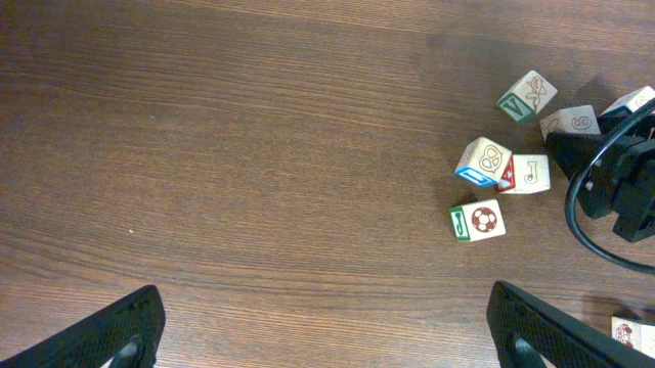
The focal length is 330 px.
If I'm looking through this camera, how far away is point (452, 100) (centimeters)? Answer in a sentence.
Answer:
Relative to the camera, point (452, 100) sits at a depth of 32.4 centimetres.
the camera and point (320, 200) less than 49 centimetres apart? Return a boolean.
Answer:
True
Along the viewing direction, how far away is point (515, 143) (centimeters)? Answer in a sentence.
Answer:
From the lens, point (515, 143) is about 31.7 centimetres away.
